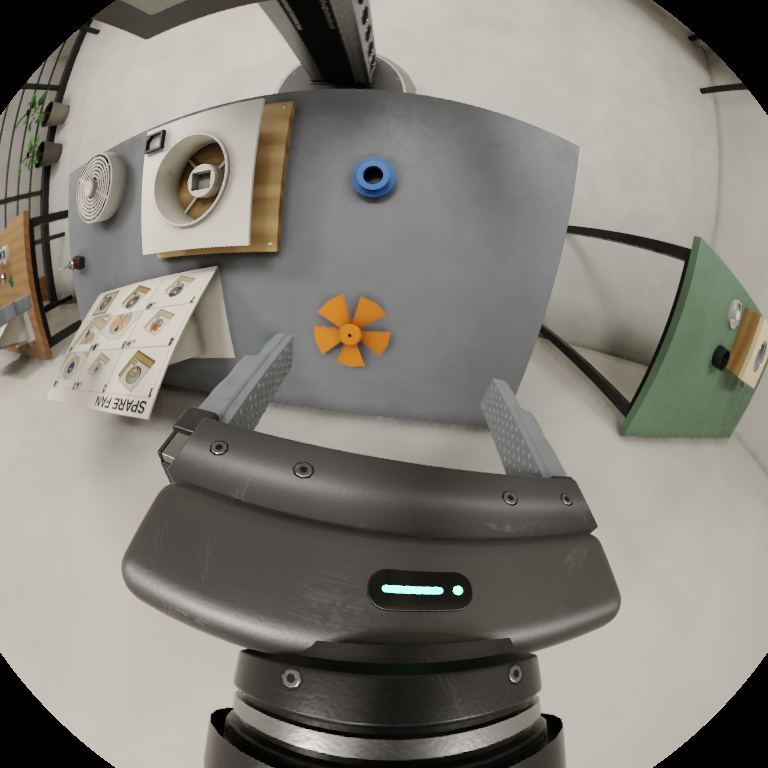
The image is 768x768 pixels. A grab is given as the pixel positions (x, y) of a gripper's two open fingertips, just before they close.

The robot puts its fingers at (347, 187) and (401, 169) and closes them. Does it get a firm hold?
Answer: Yes

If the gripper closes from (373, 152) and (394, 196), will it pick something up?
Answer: Yes

